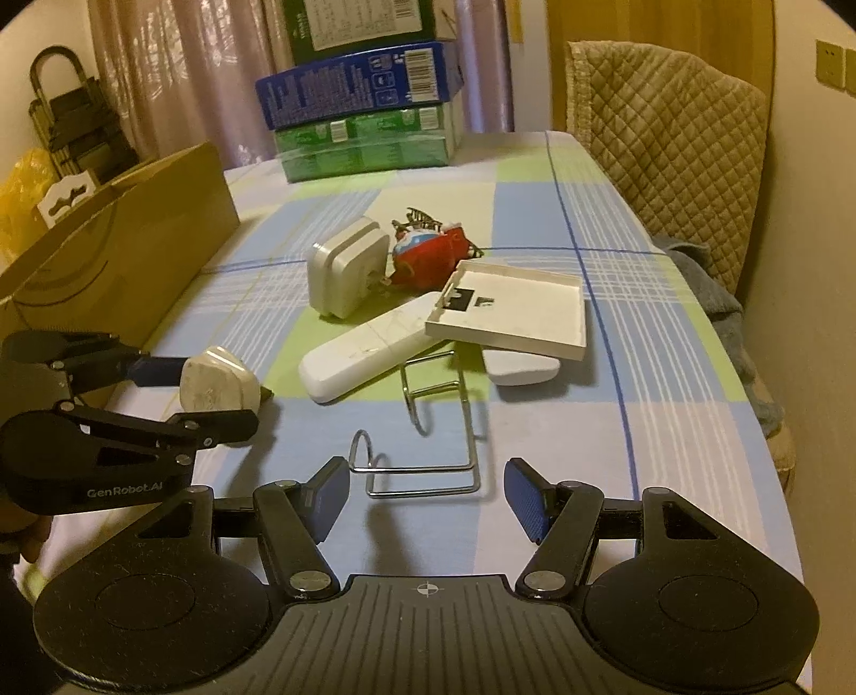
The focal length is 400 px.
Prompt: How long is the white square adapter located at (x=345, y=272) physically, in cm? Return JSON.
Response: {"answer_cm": 7.7}

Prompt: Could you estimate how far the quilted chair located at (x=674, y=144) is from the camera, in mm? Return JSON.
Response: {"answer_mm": 535}

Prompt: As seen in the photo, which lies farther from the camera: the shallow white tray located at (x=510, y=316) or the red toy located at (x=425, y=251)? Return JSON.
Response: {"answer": "red toy"}

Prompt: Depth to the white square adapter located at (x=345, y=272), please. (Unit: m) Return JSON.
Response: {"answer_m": 0.254}

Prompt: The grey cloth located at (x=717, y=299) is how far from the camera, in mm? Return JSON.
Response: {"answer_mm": 546}

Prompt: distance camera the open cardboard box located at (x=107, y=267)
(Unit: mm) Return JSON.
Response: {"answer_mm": 256}

